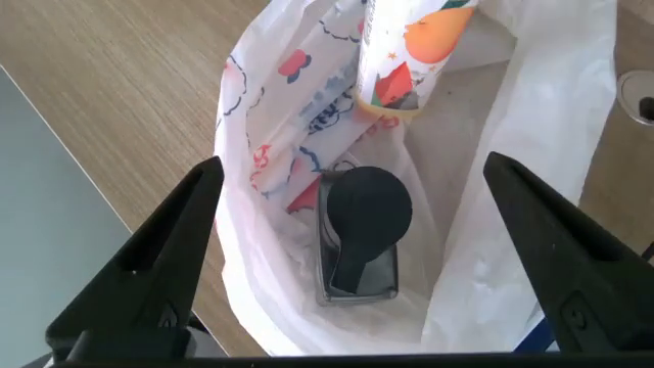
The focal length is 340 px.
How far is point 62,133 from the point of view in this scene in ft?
0.908

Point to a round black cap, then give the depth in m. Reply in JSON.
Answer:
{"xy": [360, 234], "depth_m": 0.117}

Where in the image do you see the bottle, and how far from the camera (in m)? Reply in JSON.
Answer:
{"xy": [403, 51], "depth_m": 0.194}

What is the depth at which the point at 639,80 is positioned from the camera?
307mm

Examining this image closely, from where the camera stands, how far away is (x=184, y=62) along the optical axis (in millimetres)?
298

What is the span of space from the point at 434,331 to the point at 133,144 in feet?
0.861

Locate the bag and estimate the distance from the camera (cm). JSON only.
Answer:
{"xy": [255, 133], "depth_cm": 23.9}

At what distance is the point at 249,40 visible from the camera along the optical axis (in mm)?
232

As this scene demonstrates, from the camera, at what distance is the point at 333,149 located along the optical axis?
0.265 m

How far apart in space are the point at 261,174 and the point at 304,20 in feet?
0.384

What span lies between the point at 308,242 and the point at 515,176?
6.49 inches

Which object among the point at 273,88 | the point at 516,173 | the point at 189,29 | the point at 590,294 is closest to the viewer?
the point at 590,294

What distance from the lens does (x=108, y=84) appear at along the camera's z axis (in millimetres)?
292

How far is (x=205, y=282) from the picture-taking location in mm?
236

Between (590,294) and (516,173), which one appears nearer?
(590,294)

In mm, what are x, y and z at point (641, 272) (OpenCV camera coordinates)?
(68, 19, 68)

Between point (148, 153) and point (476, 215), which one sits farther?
point (148, 153)

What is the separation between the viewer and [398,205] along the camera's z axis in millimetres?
119

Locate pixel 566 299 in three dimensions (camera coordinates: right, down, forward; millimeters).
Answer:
(59, 29, 79)

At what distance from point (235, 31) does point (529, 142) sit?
0.263 meters
